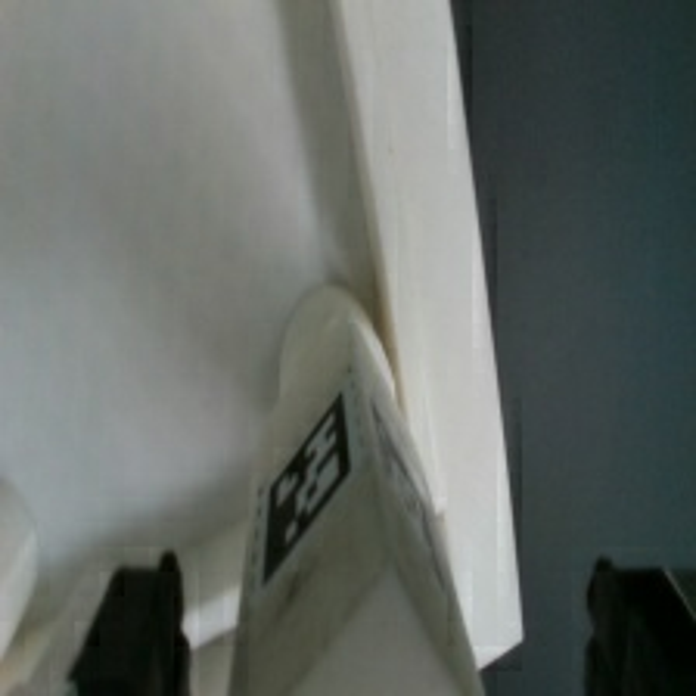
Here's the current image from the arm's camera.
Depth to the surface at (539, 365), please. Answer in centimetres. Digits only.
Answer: 17.4
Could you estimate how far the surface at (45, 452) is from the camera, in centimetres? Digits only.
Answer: 15.1
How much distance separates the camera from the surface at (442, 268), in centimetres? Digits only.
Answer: 13.3
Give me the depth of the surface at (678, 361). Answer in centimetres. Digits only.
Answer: 18.1
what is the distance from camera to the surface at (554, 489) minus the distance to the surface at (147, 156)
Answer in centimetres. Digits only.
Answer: 3.7
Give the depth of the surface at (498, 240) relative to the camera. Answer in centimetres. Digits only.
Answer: 16.5
